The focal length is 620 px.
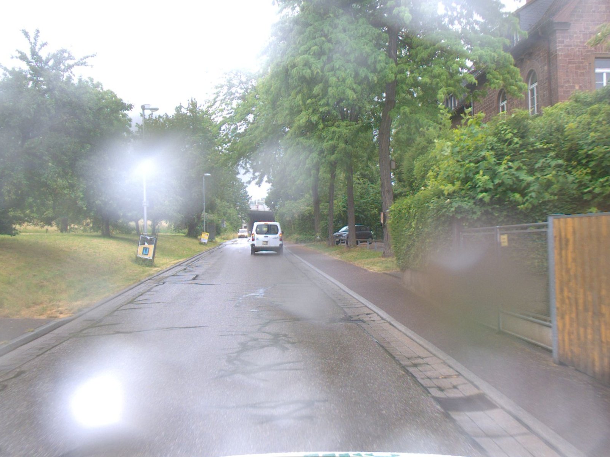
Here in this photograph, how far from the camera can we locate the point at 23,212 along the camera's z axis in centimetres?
2147

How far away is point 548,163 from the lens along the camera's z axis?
33.9ft

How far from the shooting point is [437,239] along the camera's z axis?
1109 centimetres

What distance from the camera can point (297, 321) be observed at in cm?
1010

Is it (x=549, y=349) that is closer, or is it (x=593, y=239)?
(x=593, y=239)

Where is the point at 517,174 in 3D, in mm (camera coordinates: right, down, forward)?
(3558, -862, 10241)

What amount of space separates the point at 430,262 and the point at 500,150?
7.87 ft

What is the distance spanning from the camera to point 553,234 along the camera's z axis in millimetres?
6879

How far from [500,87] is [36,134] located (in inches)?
524

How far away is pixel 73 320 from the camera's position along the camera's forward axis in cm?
1125

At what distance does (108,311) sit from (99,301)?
53.2 inches

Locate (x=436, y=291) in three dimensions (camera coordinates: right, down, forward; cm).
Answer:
(254, 117, 1186)

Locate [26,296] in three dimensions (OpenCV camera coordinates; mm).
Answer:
(-5938, 1385, 13293)

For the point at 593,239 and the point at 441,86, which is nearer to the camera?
the point at 593,239

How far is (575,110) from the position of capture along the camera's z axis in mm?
12194

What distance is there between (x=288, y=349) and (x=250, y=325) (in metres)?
2.12

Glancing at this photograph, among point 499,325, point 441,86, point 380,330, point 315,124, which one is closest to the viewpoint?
point 499,325

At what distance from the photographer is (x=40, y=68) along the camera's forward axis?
53.8ft

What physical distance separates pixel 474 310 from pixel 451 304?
105cm

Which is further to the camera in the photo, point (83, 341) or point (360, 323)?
point (360, 323)

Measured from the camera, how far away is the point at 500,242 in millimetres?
8477

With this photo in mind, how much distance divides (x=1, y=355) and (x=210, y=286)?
27.1ft

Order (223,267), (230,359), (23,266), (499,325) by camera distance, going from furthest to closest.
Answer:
1. (223,267)
2. (23,266)
3. (499,325)
4. (230,359)
